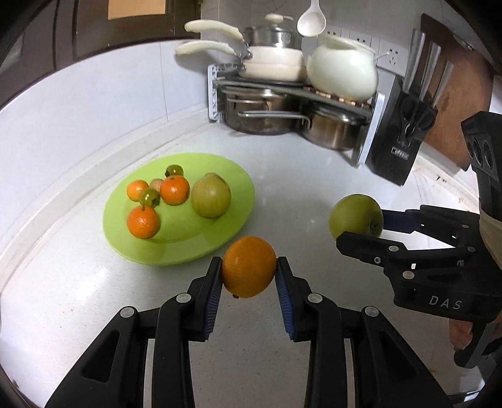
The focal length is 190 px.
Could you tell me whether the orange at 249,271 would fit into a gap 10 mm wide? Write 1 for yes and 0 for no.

0

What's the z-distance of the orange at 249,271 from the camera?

101 mm

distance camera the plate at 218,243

199 mm

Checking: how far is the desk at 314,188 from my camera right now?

300 mm

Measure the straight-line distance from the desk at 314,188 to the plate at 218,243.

186 mm

